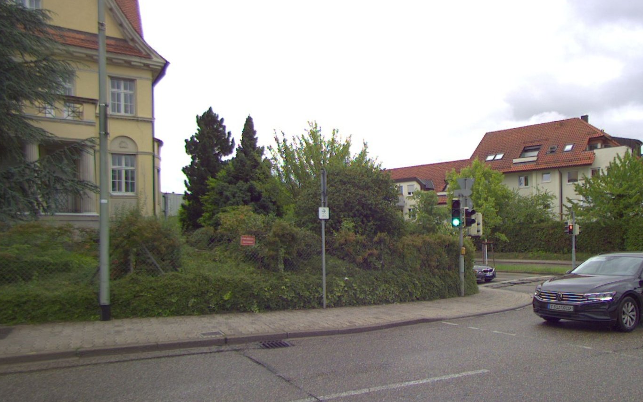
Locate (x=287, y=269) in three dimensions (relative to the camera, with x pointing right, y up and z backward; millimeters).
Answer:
(-791, -1579, -11134)

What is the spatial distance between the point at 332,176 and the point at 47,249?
7121mm

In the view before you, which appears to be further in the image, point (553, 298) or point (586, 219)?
point (586, 219)

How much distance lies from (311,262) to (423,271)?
3.49 metres

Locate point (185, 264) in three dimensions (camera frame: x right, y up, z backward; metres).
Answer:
(-3.05, -1.38, -10.78)

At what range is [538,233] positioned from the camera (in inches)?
1557

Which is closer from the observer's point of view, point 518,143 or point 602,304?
point 602,304

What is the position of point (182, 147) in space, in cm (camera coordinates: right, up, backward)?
(-675, 250, -2387)

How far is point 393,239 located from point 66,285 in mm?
7437

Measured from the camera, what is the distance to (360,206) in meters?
12.9

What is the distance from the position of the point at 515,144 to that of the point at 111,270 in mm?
48887

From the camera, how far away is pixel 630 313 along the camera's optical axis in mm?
8035

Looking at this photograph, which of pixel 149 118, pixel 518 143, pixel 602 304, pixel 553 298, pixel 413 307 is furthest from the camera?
pixel 518 143

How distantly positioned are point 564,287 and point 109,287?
8.80 meters

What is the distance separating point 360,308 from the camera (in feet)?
33.7

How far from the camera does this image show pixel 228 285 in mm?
9557

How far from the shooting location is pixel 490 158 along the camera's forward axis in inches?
2010

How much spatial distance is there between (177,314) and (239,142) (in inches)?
500

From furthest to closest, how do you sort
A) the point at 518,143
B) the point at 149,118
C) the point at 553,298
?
the point at 518,143 > the point at 149,118 > the point at 553,298

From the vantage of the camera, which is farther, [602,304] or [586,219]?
[586,219]

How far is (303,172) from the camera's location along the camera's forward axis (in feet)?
54.5

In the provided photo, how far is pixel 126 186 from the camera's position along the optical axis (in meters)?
22.0

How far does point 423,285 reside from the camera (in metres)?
12.7
